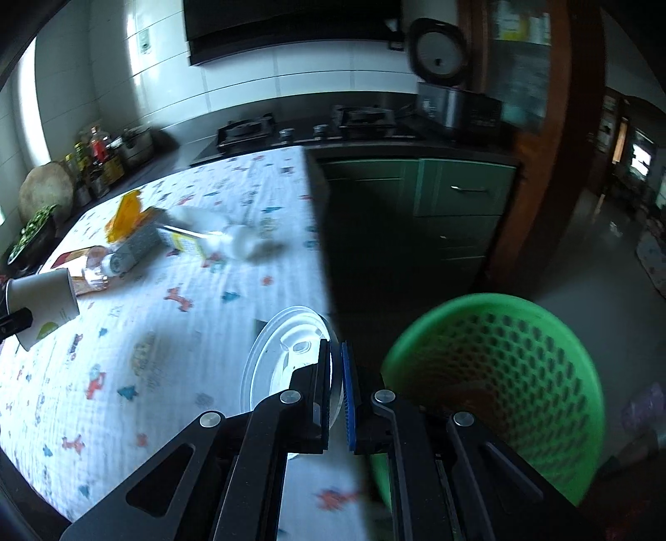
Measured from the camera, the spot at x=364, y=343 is 41 inches away.
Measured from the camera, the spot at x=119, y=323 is 9 inches away.
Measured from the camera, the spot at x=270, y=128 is 29 inches away.
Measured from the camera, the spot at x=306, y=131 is 31 inches away.
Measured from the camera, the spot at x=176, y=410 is 6 inches away.
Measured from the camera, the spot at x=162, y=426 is 6 inches away.
